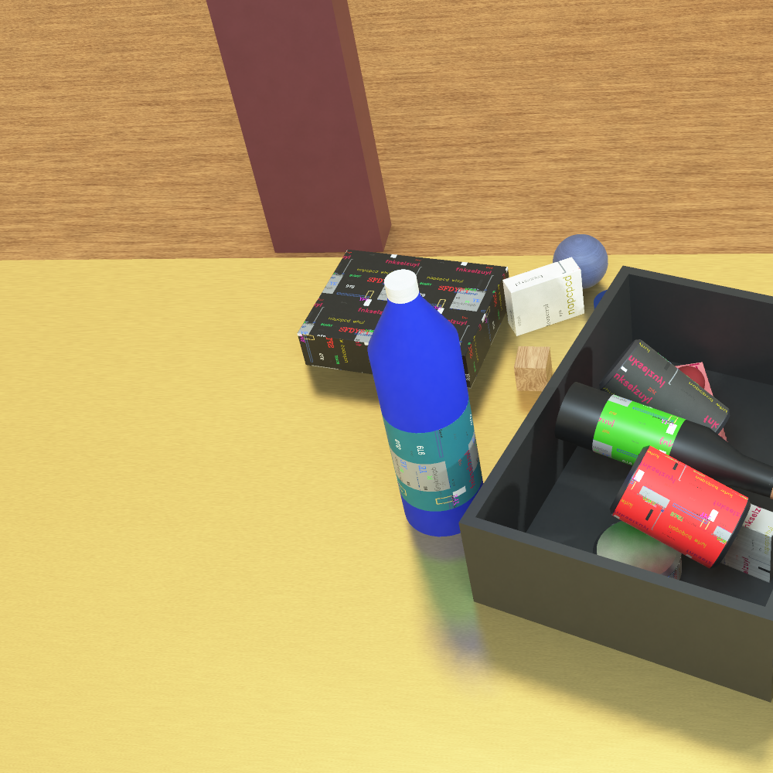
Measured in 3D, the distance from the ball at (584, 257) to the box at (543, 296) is seven centimetres.
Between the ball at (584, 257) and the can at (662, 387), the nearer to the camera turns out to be the can.
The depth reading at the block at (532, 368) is one hundred fifty-seven centimetres.
